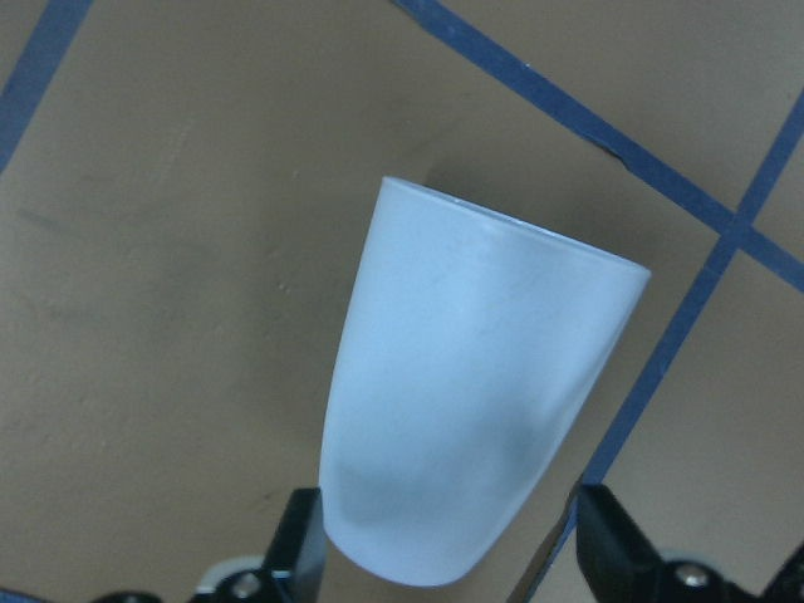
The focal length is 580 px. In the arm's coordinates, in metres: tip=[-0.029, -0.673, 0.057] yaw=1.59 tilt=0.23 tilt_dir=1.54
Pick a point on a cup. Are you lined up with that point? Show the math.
Cup: at (486, 319)
Where the gripper would land: (442, 504)
Gap right in the picture ≈ 0.011 m
Gap up in the picture ≈ 0.053 m
Picture right, in the arm's axes = (cos(yaw), sin(yaw)) = (cos(1.59), sin(1.59)) = (-0.019, 1.000)
Picture up, in the arm's axes = (-sin(yaw), cos(yaw)) = (-1.000, -0.019)
Move = gap right × picture right + gap up × picture up = 0.011 × (-0.019, 1.000) + 0.053 × (-1.000, -0.019) = (-0.053, 0.010) m
Target = tip + move = (-0.029, -0.673) + (-0.053, 0.010) = (-0.082, -0.663) m
Distance to move = √((-0.053)² + 0.010²) = 0.054 m
Lined up (within 0.02 m)? 0.054 ≥ 0.02, so no
